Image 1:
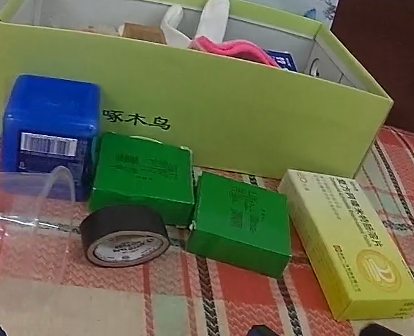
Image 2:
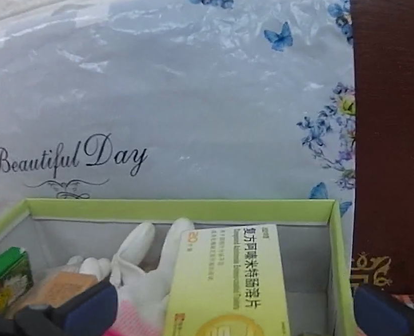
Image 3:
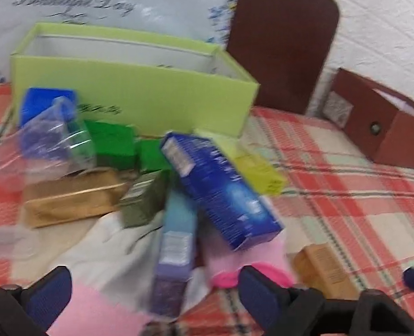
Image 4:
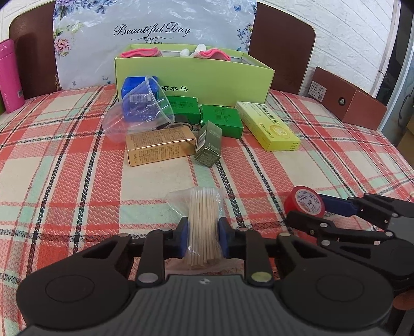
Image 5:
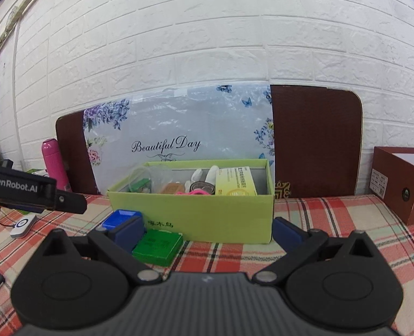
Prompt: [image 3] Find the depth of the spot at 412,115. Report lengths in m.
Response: 0.505m.

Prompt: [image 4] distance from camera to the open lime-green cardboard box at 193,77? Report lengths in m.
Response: 0.290m.

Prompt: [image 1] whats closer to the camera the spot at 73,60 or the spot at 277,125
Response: The spot at 73,60.

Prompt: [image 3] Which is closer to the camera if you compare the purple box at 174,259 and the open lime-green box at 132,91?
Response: The purple box.

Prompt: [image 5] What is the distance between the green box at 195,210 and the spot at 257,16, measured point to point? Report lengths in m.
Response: 0.417m.

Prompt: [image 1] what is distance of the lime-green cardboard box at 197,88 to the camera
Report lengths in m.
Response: 0.311m.

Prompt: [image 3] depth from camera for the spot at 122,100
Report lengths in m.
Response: 0.351m.

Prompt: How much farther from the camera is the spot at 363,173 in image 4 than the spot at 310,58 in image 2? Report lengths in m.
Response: 0.050m.

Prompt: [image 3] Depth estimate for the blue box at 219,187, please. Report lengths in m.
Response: 0.245m.

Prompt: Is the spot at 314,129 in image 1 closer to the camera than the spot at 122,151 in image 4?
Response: No.

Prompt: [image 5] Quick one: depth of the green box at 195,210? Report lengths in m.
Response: 0.293m.

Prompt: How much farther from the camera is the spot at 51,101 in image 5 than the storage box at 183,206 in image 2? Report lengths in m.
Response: 0.231m.

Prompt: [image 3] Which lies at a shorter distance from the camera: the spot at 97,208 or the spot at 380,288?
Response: The spot at 97,208.

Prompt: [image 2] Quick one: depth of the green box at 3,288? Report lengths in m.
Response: 0.250m.

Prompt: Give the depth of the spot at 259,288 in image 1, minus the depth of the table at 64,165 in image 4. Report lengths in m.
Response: 0.079m.

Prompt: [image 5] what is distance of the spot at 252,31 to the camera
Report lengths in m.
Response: 0.354m.

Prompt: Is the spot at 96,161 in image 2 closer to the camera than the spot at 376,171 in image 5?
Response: Yes.

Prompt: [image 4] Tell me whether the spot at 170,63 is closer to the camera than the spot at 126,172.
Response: No.

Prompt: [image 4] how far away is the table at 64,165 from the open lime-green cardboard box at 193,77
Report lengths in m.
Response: 0.237m.

